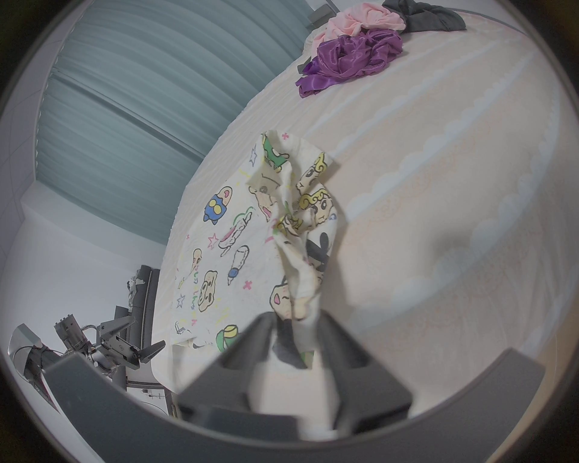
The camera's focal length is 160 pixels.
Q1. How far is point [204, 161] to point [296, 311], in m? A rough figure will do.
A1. 1.31 meters

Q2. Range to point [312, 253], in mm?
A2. 109 millimeters

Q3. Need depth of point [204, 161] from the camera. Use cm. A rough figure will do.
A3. 105 centimeters

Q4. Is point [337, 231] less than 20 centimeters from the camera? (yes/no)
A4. Yes

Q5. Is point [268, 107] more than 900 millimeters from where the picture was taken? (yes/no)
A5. No

